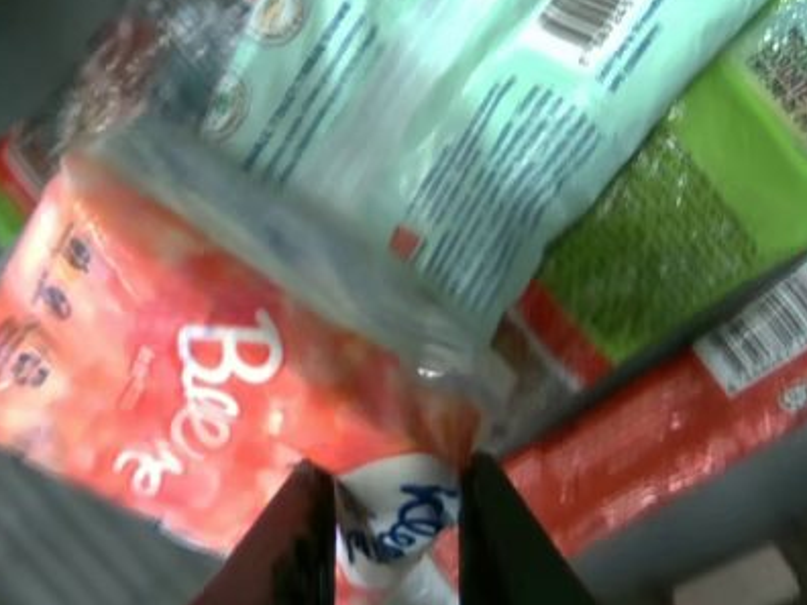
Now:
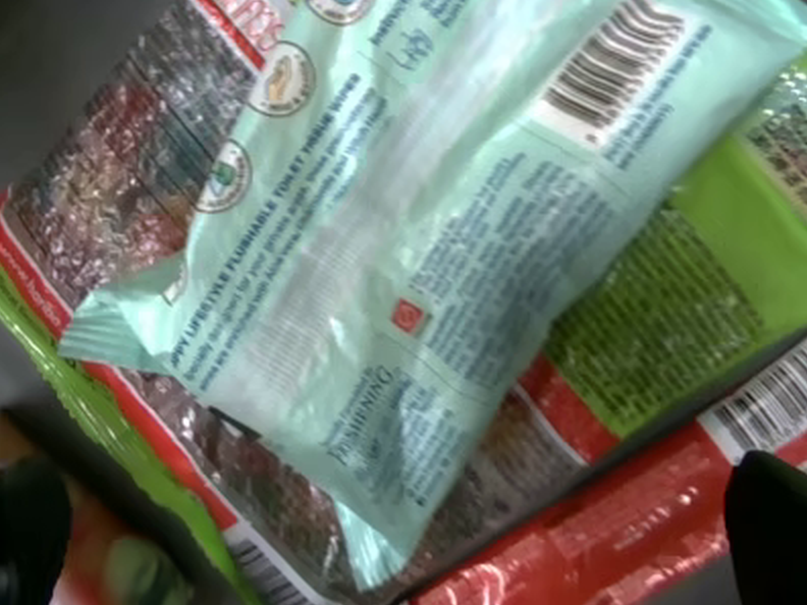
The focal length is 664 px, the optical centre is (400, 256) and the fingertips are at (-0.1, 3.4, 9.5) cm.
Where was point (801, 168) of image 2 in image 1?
[799, 94]
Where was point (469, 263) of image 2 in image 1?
[463, 190]
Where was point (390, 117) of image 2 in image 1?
[381, 44]
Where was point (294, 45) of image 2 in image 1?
out of view
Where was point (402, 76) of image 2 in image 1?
[393, 2]
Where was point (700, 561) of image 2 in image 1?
[691, 482]
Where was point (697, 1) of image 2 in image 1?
out of view
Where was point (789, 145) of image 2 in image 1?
[787, 71]
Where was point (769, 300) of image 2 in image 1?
[763, 226]
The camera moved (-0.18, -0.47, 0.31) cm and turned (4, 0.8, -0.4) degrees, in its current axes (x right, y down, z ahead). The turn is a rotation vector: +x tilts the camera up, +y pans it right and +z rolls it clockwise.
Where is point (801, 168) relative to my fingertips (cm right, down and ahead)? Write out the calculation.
In image 1: (799, 94)
Lens distortion: small
Corrected for the turn = (799, 94) rotated by (-4, -0.8, 0.4) degrees = (782, 146)
Shift in y = 146 − 168 = -22 px
Pixels from centre = 146 − 256 = -110 px
Depth = (focal length × move down − pixels from centre × move ahead) ÷ shift = (664 × (-0.47) − (-110) × 0.31) ÷ (-22) = (-312.08 − (-34.1)) ÷ (-22) = -277.98 ÷ (-22) = 12.6 cm
Right of the camera = (x − centre x) × depth ÷ focal length = (801 − 400) × 12.6 ÷ 664 = 7.6 cm
Down from the camera = (y − centre y) × depth ÷ focal length = (168 − 256) × 12.6 ÷ 664 = -1.7 cm
Offset = (right, down, depth) − fingertips = (7.6, -1.7, 12.6) − (-0.1, 3.4, 9.5) = (7.7, -5.1, 3.1) cm
Between the fingers? no
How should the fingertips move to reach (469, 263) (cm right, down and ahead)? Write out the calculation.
In image 1: (463, 190)
Lens distortion: small
Corrected for the turn = (463, 190) rotated by (-4, -0.8, 0.4) degrees = (454, 237)
Shift in y = 237 − 263 = -26 px
Pixels from centre = 237 − 256 = -19 px
Depth = (focal length × move down − pixels from centre × move ahead) ÷ shift = (664 × (-0.47) − (-19) × 0.31) ÷ (-26) = (-312.08 − (-5.89)) ÷ (-26) = -306.19 ÷ (-26) = 11.8 cm
Right of the camera = (x − centre x) × depth ÷ focal length = (469 − 400) × 11.8 ÷ 664 = 1.2 cm
Down from the camera = (y − centre y) × depth ÷ focal length = (263 − 256) × 11.8 ÷ 664 = 0.1 cm
Offset = (right, down, depth) − fingertips = (1.2, 0.1, 11.8) − (-0.1, 3.4, 9.5) = (1.3, -3.3, 2.3) cm
Between the fingers? no
